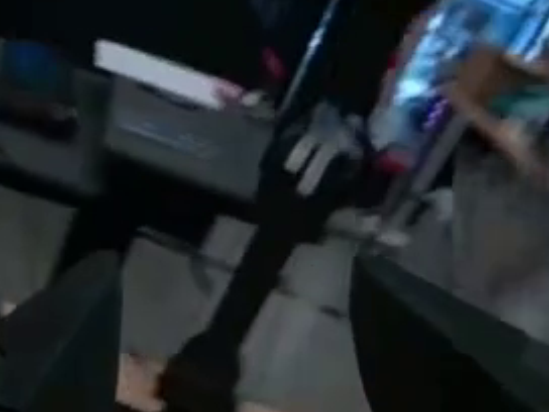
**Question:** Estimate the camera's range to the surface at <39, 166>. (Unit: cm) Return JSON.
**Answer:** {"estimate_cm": 102.1}

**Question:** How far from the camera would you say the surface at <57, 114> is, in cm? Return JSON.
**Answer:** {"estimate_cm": 115.9}

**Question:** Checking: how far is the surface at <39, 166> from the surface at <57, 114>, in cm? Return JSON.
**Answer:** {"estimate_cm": 17.4}

